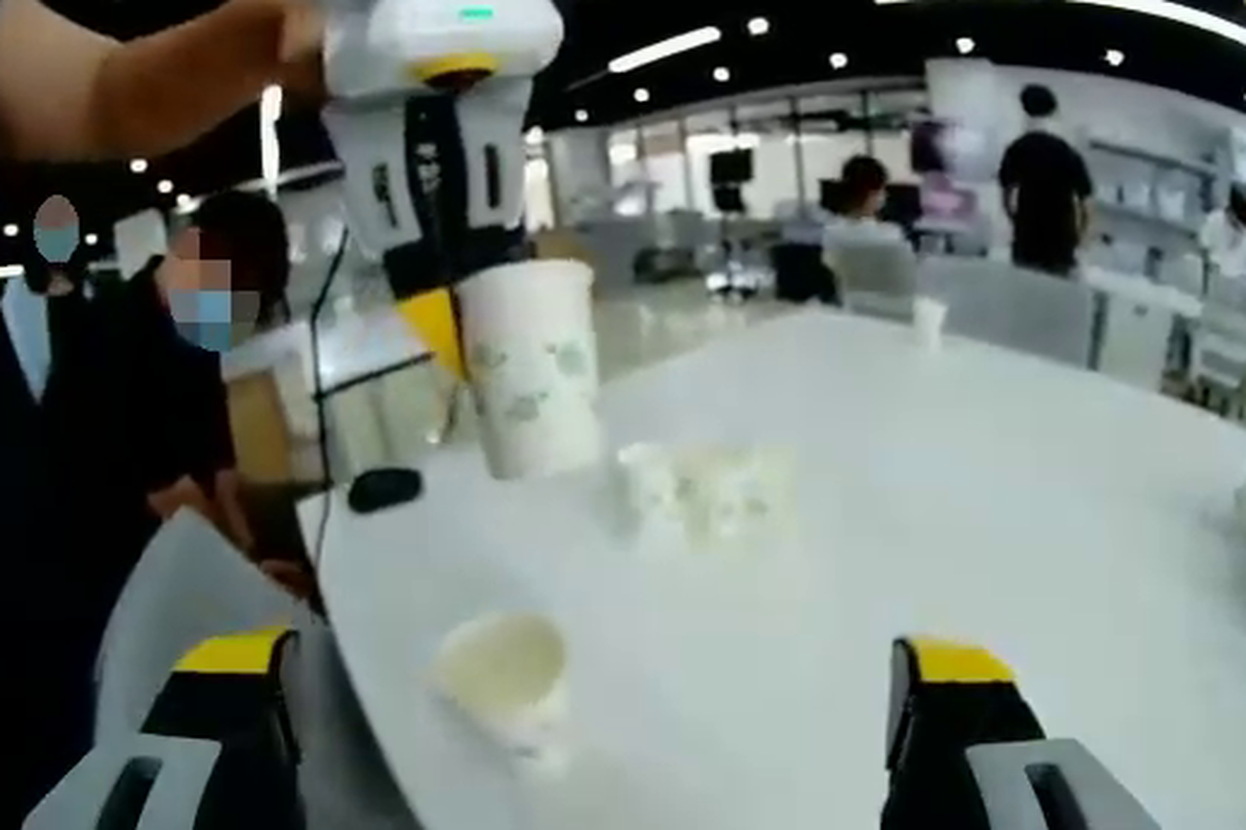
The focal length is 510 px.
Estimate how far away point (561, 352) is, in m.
0.27
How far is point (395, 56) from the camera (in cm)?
15.2
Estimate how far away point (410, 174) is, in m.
0.24
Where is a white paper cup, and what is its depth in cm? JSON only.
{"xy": [530, 342], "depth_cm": 26.7}
